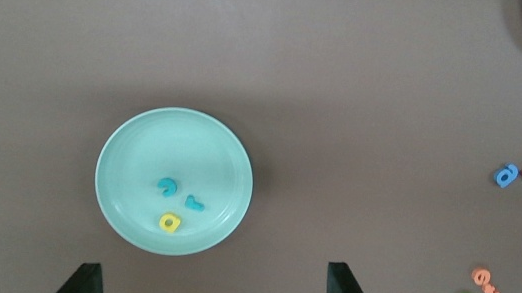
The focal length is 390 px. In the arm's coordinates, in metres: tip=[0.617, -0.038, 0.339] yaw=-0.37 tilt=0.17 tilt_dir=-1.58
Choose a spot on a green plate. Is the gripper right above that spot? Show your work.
Green plate: pixel (135, 161)
Where the gripper would land: (215, 107)
Error right in the picture ≈ -0.106 m
Error up in the picture ≈ -0.068 m
Picture right, in the arm's axes = (cos(yaw), sin(yaw)) = (cos(-0.37), sin(-0.37)) = (0.932, -0.362)
Picture up, in the arm's axes = (-sin(yaw), cos(yaw)) = (0.362, 0.932)
Move = error right × picture right + error up × picture up = -0.106 × (0.932, -0.362) + (-0.068) × (0.362, 0.932) = (-0.123, -0.025) m
New position = tip + move = (0.617, -0.038) + (-0.123, -0.025) = (0.494, -0.063) m
Length of the move = √((-0.123)² + (-0.025)²) = 0.126 m
Lined up (within 0.02 m)? 0.126 ≥ 0.02, so no
